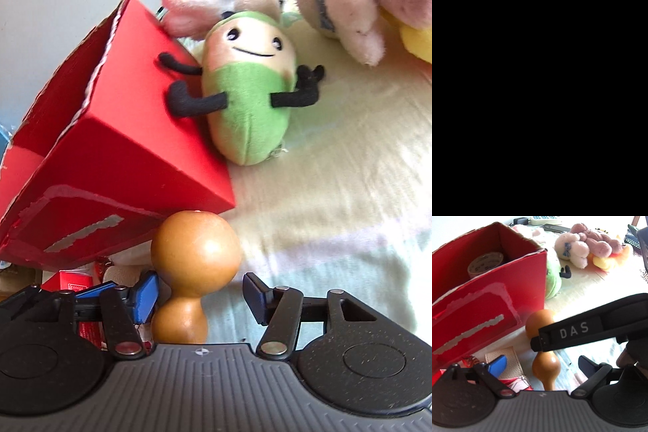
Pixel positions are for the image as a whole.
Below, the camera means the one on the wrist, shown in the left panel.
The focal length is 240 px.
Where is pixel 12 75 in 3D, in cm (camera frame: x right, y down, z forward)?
(-55.0, -39.1, 42.5)

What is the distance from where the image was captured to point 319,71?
0.576 ft

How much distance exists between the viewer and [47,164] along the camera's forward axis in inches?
4.14

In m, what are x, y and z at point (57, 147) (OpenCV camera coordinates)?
(-0.075, -0.033, 0.097)

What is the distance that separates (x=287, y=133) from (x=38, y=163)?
0.273 metres

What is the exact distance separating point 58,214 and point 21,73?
63.1 centimetres

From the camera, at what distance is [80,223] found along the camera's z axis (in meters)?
0.171

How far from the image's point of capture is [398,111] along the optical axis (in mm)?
138

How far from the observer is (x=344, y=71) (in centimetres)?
17.0

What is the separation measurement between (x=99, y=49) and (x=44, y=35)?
467 millimetres

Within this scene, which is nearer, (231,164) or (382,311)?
(382,311)

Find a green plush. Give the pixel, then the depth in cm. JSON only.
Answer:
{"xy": [249, 96], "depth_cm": 14.6}

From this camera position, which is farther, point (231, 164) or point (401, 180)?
point (231, 164)

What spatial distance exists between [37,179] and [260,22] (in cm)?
18.8

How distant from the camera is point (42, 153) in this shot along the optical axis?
246 millimetres

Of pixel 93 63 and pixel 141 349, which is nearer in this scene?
pixel 141 349

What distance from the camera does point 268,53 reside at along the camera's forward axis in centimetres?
14.5

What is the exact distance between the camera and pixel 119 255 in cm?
24.5
